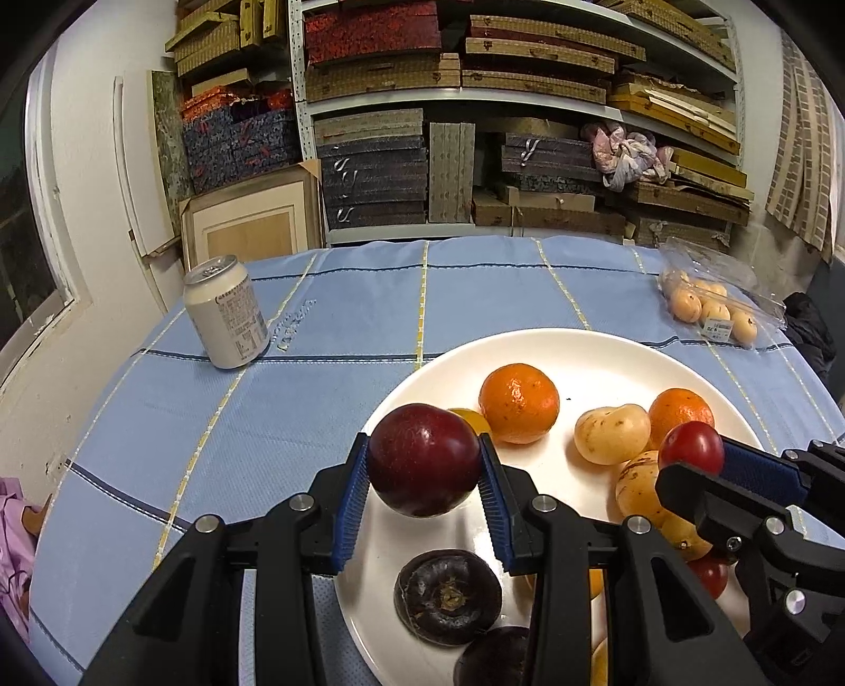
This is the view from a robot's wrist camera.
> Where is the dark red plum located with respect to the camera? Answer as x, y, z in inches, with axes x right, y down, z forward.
(0.0, 1.2, 3.7)
